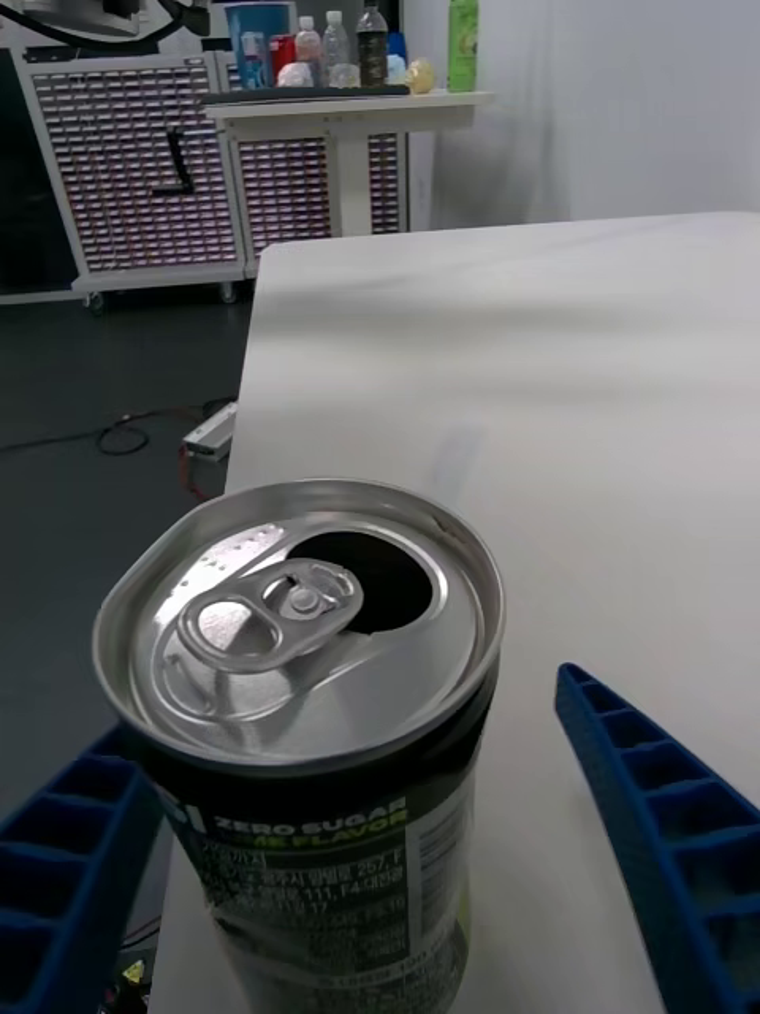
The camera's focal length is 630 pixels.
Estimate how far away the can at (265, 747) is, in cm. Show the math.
Real span ≈ 4.0 cm
Edge pixels: (132, 747), (478, 747)
Apparent span = 478 − 132 = 346 px
Distance from the camera = focal length × real span / apparent span = 630 × 4.0 / 346 = 7.3 cm
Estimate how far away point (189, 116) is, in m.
2.72
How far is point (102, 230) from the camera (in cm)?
297.0
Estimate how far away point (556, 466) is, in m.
0.30
